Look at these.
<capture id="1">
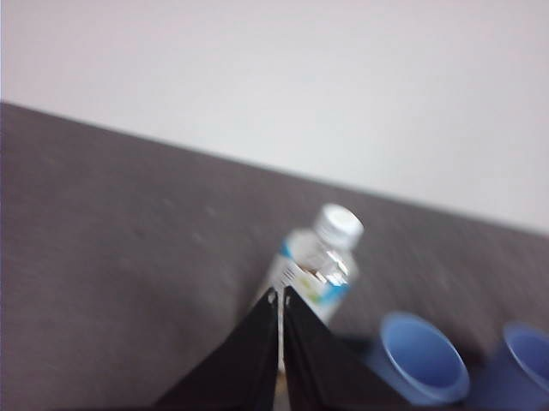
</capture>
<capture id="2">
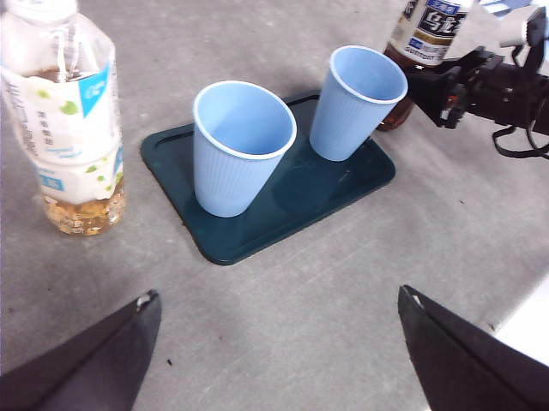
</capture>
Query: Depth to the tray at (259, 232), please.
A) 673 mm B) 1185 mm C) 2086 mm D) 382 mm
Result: D)
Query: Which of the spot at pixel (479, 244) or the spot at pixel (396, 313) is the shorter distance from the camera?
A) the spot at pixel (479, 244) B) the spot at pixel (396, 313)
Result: B)
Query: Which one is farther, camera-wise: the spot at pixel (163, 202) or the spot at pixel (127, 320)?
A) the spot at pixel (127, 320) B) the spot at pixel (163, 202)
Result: B)
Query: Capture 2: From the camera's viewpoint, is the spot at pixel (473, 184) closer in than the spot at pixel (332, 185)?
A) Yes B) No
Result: B)
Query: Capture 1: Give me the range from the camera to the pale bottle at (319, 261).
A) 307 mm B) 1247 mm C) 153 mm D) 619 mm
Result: A)
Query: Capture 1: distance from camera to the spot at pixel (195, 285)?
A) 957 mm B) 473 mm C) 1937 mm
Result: B)
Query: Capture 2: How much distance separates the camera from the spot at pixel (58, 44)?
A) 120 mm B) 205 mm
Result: B)
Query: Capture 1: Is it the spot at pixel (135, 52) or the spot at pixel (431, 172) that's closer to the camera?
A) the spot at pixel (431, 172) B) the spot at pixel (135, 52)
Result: B)
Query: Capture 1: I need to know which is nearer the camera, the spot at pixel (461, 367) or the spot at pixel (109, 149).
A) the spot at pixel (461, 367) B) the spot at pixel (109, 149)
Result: A)
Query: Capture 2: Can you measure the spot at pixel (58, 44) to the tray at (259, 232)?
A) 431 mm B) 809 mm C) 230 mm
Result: C)
